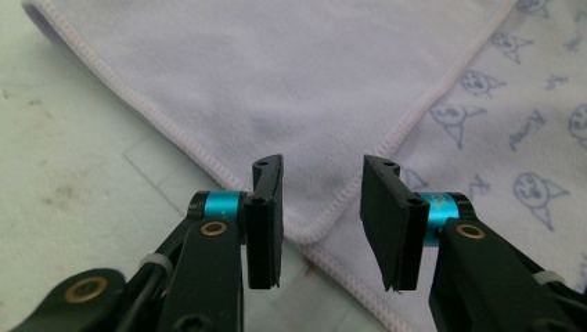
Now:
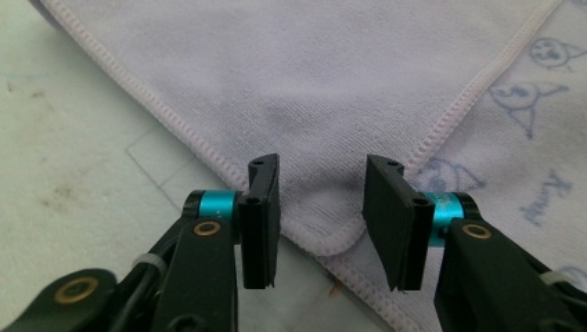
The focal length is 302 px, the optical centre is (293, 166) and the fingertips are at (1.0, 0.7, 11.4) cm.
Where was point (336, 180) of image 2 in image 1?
[311, 177]
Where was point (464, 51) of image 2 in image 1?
[411, 79]
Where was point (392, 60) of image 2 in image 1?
[355, 83]
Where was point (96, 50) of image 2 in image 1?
[96, 64]
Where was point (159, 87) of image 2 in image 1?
[156, 99]
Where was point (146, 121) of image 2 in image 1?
[141, 129]
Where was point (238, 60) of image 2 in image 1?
[226, 77]
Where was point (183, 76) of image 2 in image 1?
[176, 89]
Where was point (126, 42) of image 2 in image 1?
[124, 58]
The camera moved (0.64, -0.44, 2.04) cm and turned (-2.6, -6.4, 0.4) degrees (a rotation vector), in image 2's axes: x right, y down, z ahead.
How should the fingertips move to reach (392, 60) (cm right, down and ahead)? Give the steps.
Match in image 1: (355, 83)
Lens distortion: small
Without the rotation = (355, 83) rotated by (2.6, 6.4, -0.4) degrees = (392, 65)
Parallax in y = 65 - 60 = 5 px, too small to triangulate
Estimated depth: about 13.8 cm
Right of the camera = (x - centre x) * depth / focal length = (392 - 293) * 13.8 / 302 = 4.5 cm
Down from the camera = (y - centre y) * depth / focal length = (60 - 166) * 13.8 / 302 = -4.8 cm
Offset = (right, down, depth) - fingertips = (4.5, -4.8, 13.8) - (1.0, 0.7, 11.4) = (3.5, -5.5, 2.4) cm
Is that point where the fingertips would close? no
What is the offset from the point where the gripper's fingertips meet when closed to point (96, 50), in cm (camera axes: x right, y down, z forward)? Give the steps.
Match in image 1: (96, 64)
Lens distortion: small
Without the rotation = (96, 64) rotated by (2.6, 6.4, -0.4) degrees = (138, 57)
Parallax in x = 138 - 96 = 42 px
Pixels from centre = 138 - 293 = -155 px
Depth = (focal length * move right - pixels from centre * move ahead) / parallax = (302 * 0.64 - (-155) * 2.04) / 42 = (193.28 - (-316.2)) / 42 = 509.48 / 42 = 12.1 cm
Right of the camera = (x - centre x) * depth / focal length = (96 - 293) * 12.1 / 302 = -7.9 cm
Down from the camera = (y - centre y) * depth / focal length = (50 - 166) * 12.1 / 302 = -4.6 cm
Offset = (right, down, depth) - fingertips = (-7.9, -4.6, 12.1) - (1.0, 0.7, 11.4) = (-8.9, -5.3, 0.7) cm
Is that point where the fingertips would close? no
